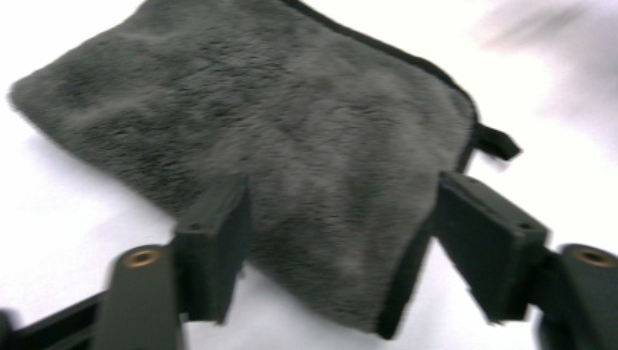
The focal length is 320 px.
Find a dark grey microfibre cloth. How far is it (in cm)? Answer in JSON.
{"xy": [222, 88], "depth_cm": 16.4}
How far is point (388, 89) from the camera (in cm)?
17.9
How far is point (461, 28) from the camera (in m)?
0.254
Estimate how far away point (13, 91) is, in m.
0.146
